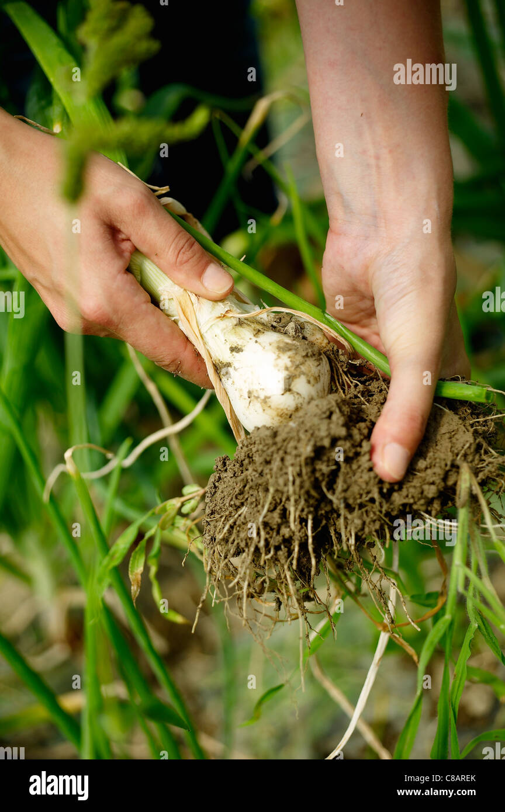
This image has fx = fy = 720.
1. Tell me how far into the scene the onion sits, measured from the camera. Tell me briefly.
Roughly 29.3 cm.
2. Could you estimate how far pixel 24,174 is from the camera? Tell me briefly.
The camera is 30.4 cm from pixel 24,174.
3. How long would a straight line from pixel 24,174 to pixel 286,523 be? Tell me briefly.
It comes to 18.2 cm.
4. Tell me the distance from the camera to pixel 286,523. Tell me briefly.
Depth: 26.7 cm.
5. Estimate the camera's range to pixel 104,234. Tell me briefly.
Maybe 30.2 cm.
6. the depth at pixel 481,426? Tell me briefly.
The depth is 27.7 cm.
7. Pixel 481,426 is how far from the onion at pixel 245,349? Tell me briefly.
9.7 cm or so.
